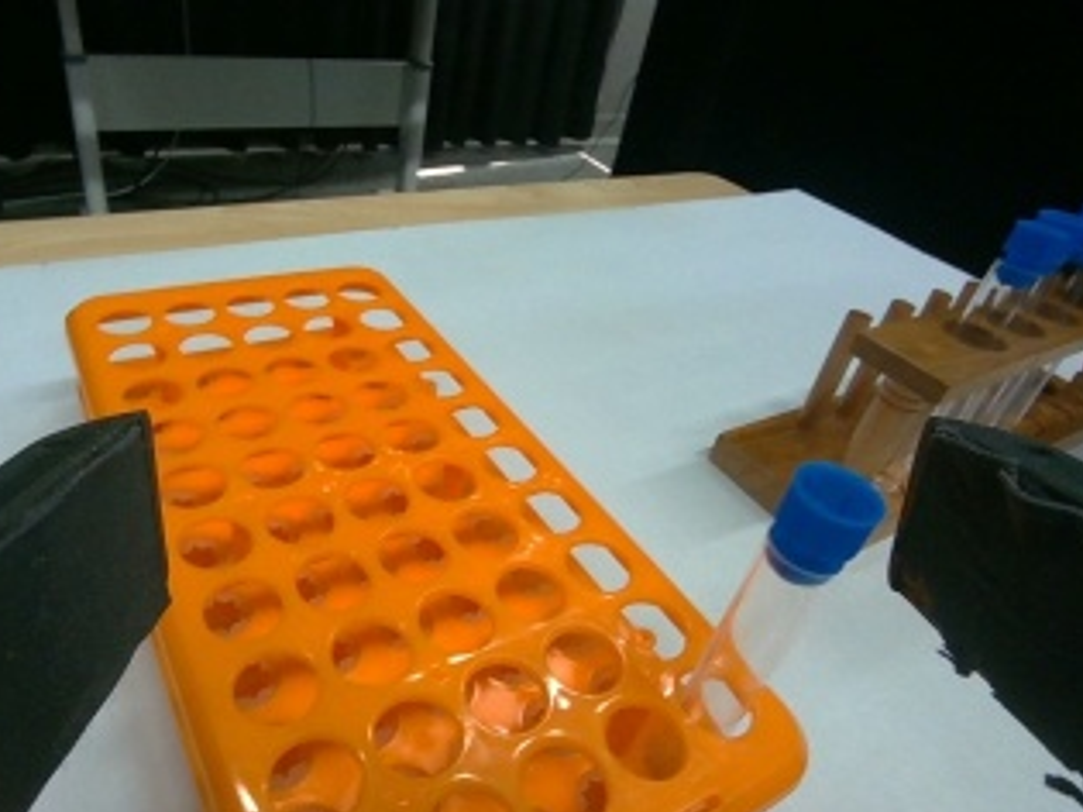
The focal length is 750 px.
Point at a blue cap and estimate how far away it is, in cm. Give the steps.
Location: (830, 514)
Opposite edges: (795, 582), (850, 472)
Span in pixels = sqrt((850 - 795)^2 + (582 - 472)^2) = 123 px
Actual span ≈ 2.3 cm
Depth = focal length * actual span / span in pixels = 750 * 2.3 / 123 = 14.0 cm
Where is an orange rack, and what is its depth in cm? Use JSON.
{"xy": [434, 641], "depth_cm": 18.1}
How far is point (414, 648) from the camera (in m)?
0.17
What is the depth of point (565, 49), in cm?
246.2
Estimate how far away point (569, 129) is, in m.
2.68
